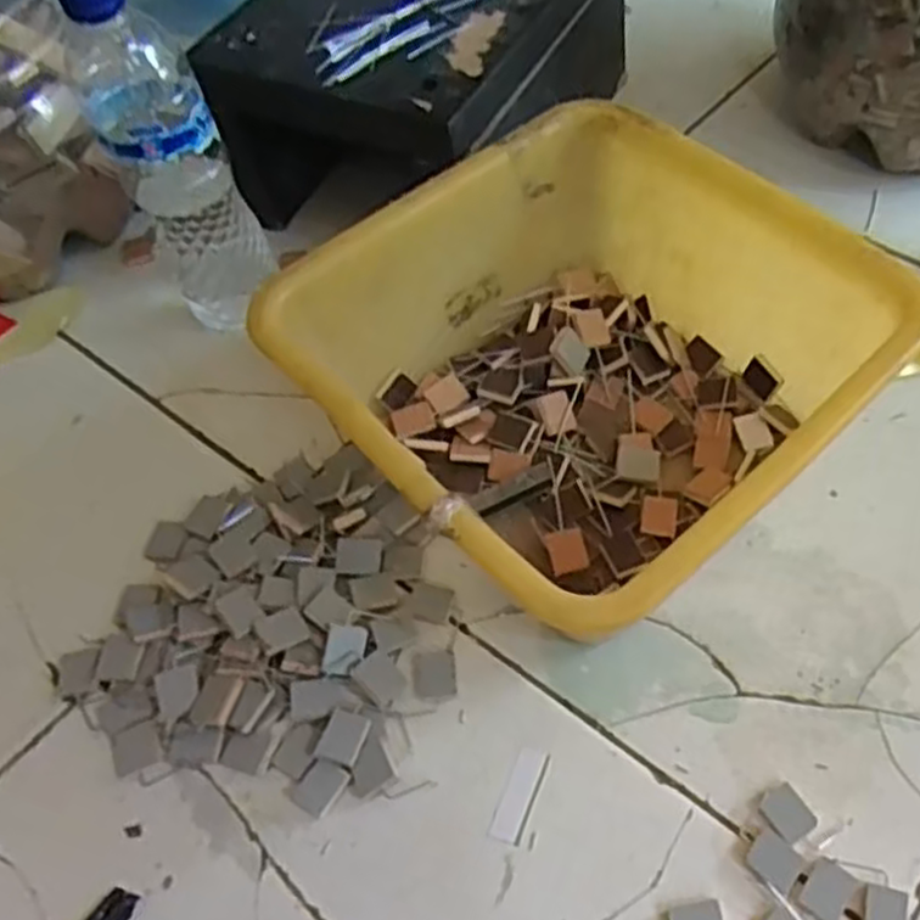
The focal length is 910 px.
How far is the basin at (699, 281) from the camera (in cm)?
51.2
